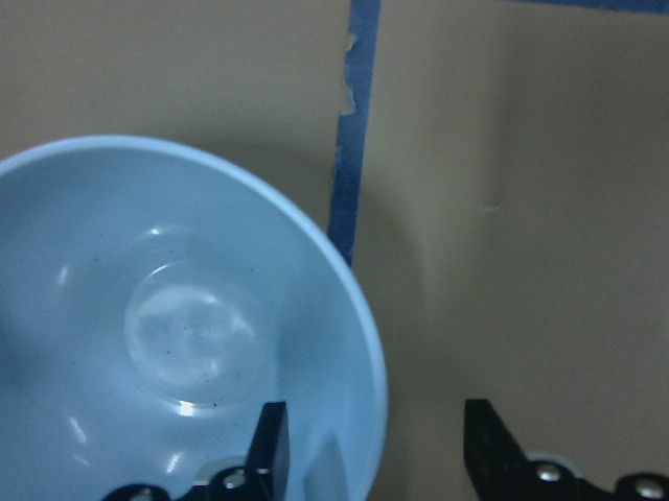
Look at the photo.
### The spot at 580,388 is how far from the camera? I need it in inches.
7.2 inches

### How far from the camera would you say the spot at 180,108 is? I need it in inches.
6.8 inches

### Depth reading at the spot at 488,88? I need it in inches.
6.6 inches

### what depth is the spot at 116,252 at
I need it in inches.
6.7 inches

